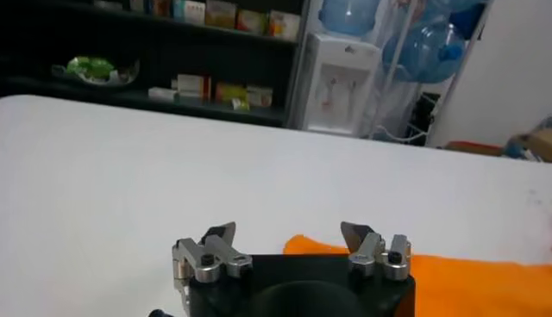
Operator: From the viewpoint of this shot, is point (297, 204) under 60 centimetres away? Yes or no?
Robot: yes
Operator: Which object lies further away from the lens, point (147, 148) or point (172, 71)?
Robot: point (172, 71)
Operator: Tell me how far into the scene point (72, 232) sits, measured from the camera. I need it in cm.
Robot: 24.3 centimetres
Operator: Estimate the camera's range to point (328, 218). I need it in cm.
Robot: 31.3 centimetres
